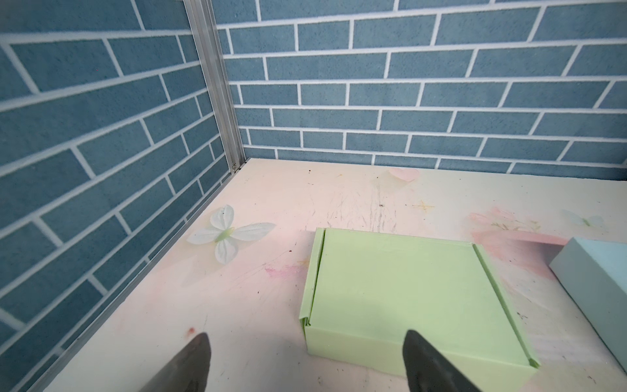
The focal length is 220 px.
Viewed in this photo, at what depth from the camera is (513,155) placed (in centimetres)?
40.7

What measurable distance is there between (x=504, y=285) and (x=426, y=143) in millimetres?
284

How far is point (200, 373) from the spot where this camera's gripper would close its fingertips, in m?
0.040

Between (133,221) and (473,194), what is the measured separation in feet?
1.688

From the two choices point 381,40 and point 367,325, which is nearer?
point 367,325

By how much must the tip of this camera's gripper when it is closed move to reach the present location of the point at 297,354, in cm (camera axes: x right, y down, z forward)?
(-0.6, 6.3, 9.7)

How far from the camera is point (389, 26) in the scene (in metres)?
0.344

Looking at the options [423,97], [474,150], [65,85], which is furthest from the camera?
[474,150]

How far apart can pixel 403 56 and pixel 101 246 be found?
0.508 metres

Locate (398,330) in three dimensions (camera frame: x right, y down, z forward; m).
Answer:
(0.068, 0.079, 0.161)

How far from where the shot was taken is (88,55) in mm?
243

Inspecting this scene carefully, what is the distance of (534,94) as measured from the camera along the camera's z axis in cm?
35.0

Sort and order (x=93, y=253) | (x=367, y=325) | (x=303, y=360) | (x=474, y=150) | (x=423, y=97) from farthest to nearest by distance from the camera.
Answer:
1. (x=474, y=150)
2. (x=423, y=97)
3. (x=93, y=253)
4. (x=303, y=360)
5. (x=367, y=325)

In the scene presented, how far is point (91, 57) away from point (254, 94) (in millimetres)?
258

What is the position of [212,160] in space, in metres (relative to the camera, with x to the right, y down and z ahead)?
(-0.200, -0.108, 0.476)

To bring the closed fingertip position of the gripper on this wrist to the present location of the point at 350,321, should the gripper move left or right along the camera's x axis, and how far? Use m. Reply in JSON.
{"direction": "right", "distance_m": 0.035}

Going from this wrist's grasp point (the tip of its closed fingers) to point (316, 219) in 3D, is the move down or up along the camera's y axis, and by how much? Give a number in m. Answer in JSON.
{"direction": "up", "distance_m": 0.043}

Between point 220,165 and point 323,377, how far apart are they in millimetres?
449

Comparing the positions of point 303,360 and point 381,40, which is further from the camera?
point 381,40

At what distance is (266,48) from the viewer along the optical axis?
0.404 m

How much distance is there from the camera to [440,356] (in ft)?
0.249

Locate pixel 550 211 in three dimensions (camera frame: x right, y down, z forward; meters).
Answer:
(0.350, -0.005, 0.313)

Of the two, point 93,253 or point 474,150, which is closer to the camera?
point 93,253

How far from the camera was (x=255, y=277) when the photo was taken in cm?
25.4

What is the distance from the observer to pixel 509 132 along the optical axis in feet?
1.272

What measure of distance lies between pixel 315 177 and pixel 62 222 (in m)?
0.339

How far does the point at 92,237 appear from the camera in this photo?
0.264 m
